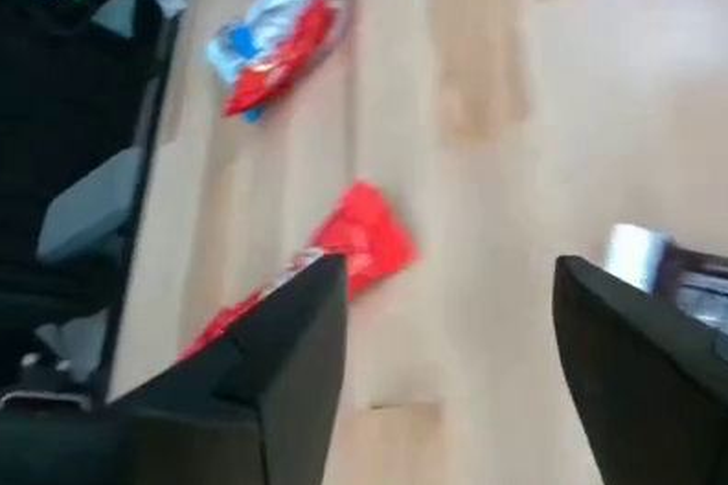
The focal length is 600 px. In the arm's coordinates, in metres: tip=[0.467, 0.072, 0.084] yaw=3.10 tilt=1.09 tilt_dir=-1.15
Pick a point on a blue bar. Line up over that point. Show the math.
Blue bar: at (280, 24)
Going straight down, the gripper lands at: (638, 376)
Error right in the image ≈ -0.145 m
Error up in the image ≈ 0.205 m
Image right, in the arm's axes = (cos(yaw), sin(yaw)) = (cos(3.10), sin(3.10)) = (-0.999, 0.042)
Image up, in the arm's axes = (-sin(yaw), cos(yaw)) = (-0.042, -0.999)
Move = error right × image right + error up × image up = -0.145 × (-0.999, 0.042) + 0.205 × (-0.042, -0.999) = (0.136, -0.211) m
Target = tip + move = (0.467, 0.072) + (0.136, -0.211) = (0.603, -0.139) m
Length of the move = √(0.136² + (-0.211)²) = 0.251 m
Already lined up (within 0.02 m)? 0.251 ≥ 0.02, so no
